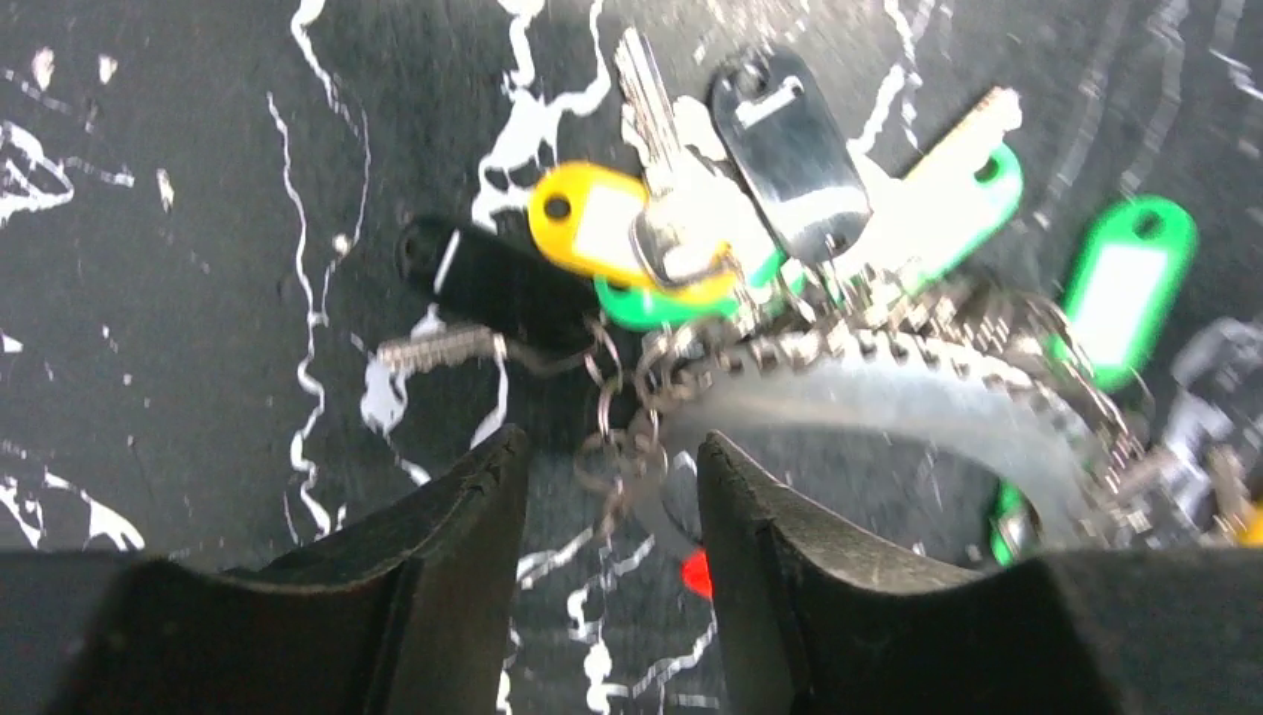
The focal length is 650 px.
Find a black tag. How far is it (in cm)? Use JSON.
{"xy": [782, 137], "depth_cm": 13.8}
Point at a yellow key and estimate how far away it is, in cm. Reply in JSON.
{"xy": [590, 200], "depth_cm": 13.7}
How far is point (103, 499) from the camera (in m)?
0.168
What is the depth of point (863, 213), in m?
0.144
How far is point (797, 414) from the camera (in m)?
0.161
